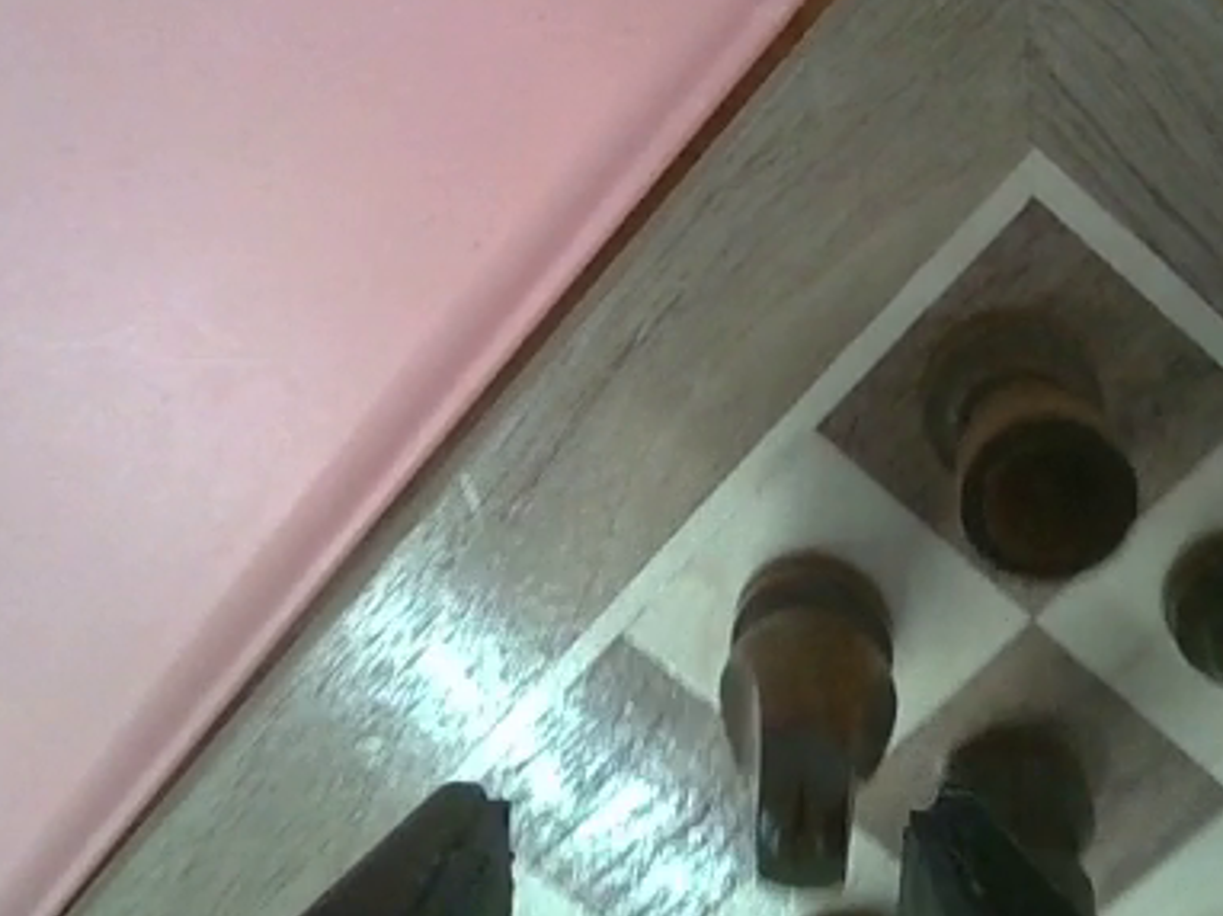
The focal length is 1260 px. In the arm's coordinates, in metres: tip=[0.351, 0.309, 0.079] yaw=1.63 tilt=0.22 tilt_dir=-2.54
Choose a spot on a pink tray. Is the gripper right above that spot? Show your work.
Pink tray: at (193, 33)
Going straight down, the gripper lands at: (721, 837)
Error right in the image ≈ -0.068 m
Error up in the image ≈ 0.063 m
Image right, in the arm's axes = (cos(yaw), sin(yaw)) = (cos(1.63), sin(1.63)) = (-0.059, 0.998)
Image up, in the arm's axes = (-sin(yaw), cos(yaw)) = (-0.998, -0.059)
Move = error right * image right + error up * image up = -0.068 * (-0.059, 0.998) + 0.063 * (-0.998, -0.059) = (-0.059, -0.072) m
New position = tip + move = (0.351, 0.309) + (-0.059, -0.072) = (0.292, 0.237) m
Distance to move = sqrt((-0.059)^2 + (-0.072)^2) = 0.093 m
Lined up (within 0.02 m)? 0.093 >= 0.02, so no
